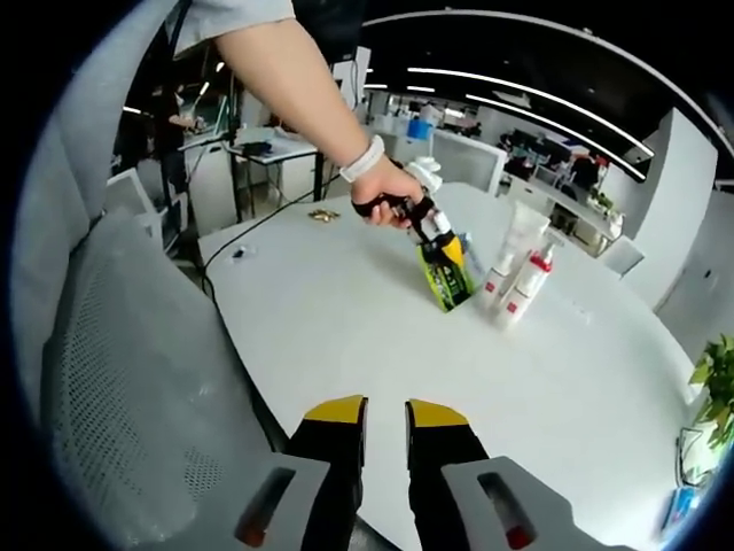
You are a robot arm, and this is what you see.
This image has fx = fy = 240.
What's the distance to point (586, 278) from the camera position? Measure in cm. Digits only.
58.8
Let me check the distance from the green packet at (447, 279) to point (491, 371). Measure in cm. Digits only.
16.2
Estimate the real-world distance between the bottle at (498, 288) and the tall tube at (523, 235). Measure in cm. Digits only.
9.0
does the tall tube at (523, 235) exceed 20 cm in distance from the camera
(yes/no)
yes
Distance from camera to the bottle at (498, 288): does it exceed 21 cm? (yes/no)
yes
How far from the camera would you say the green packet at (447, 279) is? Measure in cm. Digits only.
38.5
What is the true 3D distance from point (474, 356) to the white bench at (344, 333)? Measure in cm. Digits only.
18.1
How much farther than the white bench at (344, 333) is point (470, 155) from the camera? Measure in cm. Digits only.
73.7
